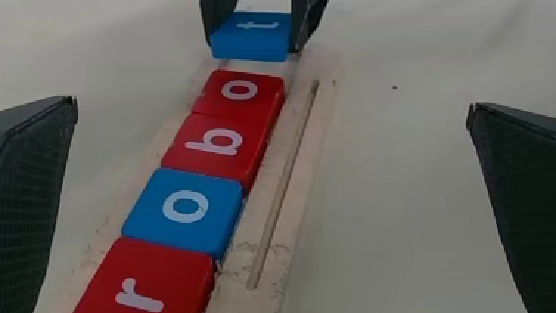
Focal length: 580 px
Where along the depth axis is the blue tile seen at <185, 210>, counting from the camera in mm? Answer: The z-distance from the camera to the blue tile seen at <185, 210> is 183 millimeters.
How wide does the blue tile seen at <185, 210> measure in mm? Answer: The physical width of the blue tile seen at <185, 210> comes out to 33 millimeters.
